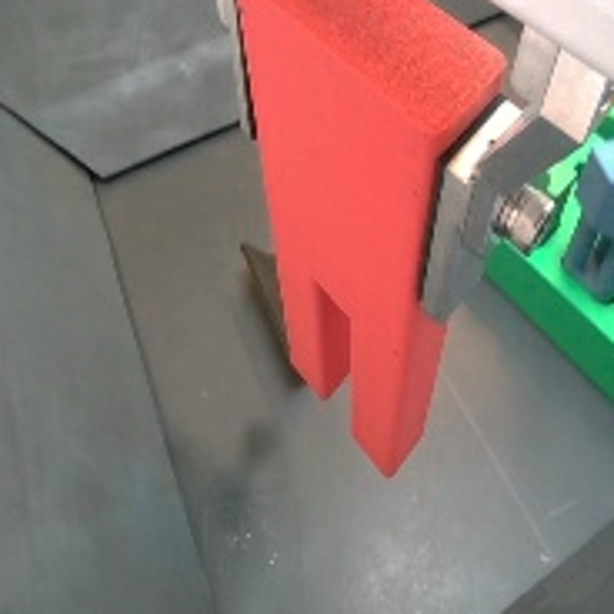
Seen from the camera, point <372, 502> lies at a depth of 17.3 in.
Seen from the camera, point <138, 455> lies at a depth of 17.0 in.
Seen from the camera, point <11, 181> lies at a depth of 20.6 in.
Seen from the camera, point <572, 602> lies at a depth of 14.4 in.
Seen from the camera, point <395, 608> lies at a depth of 15.7 in.
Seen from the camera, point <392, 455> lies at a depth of 8.1 in.
